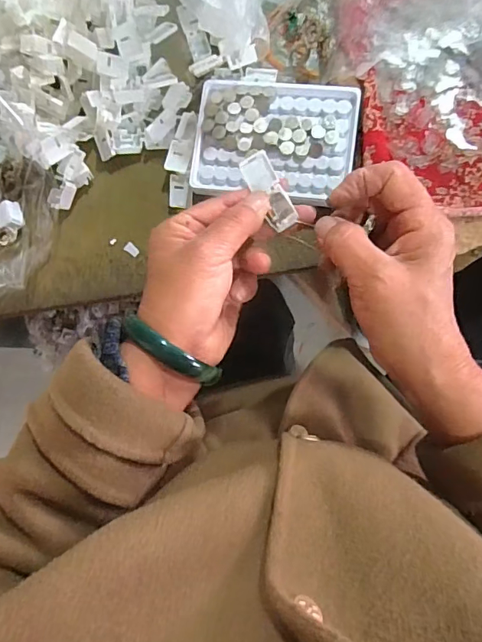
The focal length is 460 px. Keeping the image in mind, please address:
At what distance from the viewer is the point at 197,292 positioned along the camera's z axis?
0.857 feet

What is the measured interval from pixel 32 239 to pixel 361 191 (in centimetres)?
28.8

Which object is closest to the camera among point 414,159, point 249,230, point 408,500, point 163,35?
point 408,500

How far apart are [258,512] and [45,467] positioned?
0.409ft

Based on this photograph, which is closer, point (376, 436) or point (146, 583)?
point (146, 583)

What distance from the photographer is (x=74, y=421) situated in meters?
0.255

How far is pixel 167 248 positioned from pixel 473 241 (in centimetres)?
24.2

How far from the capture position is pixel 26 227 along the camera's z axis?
1.329ft

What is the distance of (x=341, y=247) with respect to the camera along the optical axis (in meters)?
0.256

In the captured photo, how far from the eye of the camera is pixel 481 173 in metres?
0.356

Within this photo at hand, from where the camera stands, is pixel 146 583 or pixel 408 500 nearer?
pixel 146 583

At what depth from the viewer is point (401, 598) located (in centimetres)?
19.3

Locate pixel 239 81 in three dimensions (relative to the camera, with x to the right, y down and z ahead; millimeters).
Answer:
(-1, -205, 392)

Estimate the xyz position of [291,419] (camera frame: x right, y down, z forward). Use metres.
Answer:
(0.044, 0.085, 0.393)

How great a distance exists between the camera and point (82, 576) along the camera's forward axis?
188 mm

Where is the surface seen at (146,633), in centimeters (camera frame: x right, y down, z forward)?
(-3.8, 12.6, 18.5)

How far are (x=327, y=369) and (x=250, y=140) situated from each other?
8.58 inches

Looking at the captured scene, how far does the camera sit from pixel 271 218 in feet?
0.945

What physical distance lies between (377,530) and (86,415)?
0.162 m

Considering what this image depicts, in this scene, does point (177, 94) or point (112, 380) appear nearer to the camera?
point (112, 380)

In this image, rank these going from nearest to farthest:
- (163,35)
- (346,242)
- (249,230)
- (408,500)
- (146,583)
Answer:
(146,583)
(408,500)
(346,242)
(249,230)
(163,35)

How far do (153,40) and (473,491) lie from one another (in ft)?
1.388

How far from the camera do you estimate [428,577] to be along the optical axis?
0.641ft
